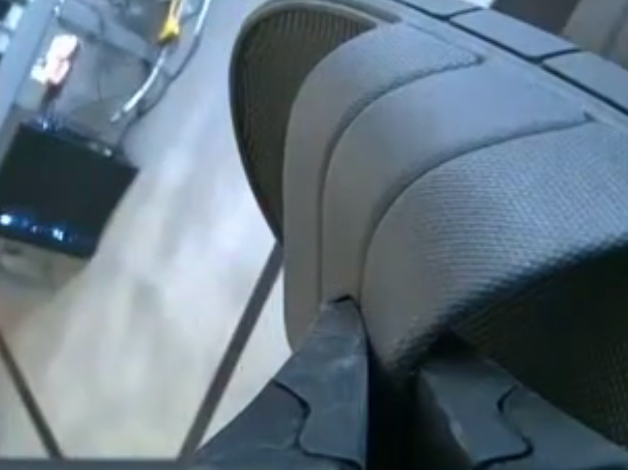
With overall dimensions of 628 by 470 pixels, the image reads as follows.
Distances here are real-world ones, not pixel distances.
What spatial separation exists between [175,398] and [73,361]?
75.1cm

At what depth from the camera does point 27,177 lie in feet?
8.333

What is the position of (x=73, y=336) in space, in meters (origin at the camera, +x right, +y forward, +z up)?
(-0.978, 2.733, -0.411)

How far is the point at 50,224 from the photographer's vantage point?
2.670 metres

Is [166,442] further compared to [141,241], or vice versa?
[141,241]

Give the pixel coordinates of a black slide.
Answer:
[618, 230]

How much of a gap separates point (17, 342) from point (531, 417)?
339.6cm

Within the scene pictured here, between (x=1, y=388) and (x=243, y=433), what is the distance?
135.56 inches

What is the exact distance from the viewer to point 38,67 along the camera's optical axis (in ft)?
9.070

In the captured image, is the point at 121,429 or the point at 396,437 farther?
the point at 121,429

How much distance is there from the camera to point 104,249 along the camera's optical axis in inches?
107.72

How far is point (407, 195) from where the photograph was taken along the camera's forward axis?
0.097m

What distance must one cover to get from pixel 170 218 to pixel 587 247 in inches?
94.62

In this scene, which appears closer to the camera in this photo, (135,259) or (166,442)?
(166,442)

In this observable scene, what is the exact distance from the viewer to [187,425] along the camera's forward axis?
2.056 meters

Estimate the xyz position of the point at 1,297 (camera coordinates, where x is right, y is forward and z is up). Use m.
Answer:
(-1.587, 3.395, -0.314)

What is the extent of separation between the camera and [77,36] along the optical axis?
2.776m

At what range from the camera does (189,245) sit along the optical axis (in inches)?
90.03
